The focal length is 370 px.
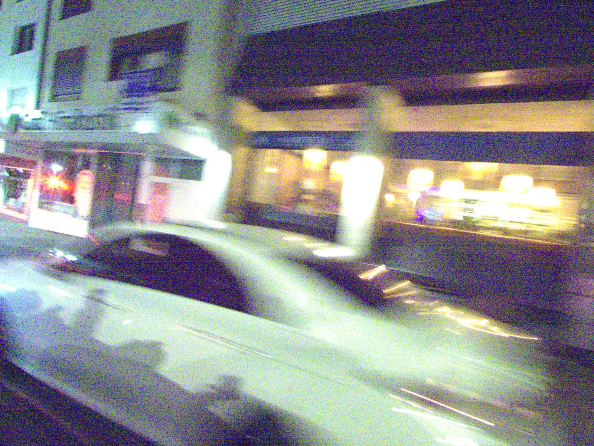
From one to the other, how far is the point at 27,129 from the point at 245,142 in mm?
7463

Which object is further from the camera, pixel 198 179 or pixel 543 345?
pixel 198 179

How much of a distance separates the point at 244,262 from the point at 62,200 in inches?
582

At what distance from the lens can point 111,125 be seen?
900cm

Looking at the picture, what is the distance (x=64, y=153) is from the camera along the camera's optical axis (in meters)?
14.6

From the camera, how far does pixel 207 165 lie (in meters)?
9.54

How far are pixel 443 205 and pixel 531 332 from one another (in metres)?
9.91

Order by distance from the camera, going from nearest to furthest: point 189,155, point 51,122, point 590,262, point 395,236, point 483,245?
point 590,262, point 483,245, point 395,236, point 189,155, point 51,122

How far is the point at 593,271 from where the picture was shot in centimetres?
508

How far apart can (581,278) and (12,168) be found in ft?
64.9

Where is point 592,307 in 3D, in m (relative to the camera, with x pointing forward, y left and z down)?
(5.05, -3.97, 1.10)

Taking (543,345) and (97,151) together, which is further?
(97,151)

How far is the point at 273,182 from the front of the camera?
9404 mm

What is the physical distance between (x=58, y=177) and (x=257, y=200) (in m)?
10.0

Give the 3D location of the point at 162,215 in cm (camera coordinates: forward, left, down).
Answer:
(1035, 385, -19)

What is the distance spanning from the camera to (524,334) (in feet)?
18.8

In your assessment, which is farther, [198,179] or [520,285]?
[198,179]

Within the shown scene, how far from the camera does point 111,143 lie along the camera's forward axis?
30.7ft

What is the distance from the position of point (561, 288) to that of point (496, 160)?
88.7 inches

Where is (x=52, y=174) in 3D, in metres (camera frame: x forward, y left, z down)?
(14.77, 10.05, -1.93)

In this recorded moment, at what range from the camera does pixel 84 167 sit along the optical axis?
14.1m

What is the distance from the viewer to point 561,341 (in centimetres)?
545

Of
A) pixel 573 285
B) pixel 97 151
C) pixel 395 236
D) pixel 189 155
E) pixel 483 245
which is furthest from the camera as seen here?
pixel 97 151
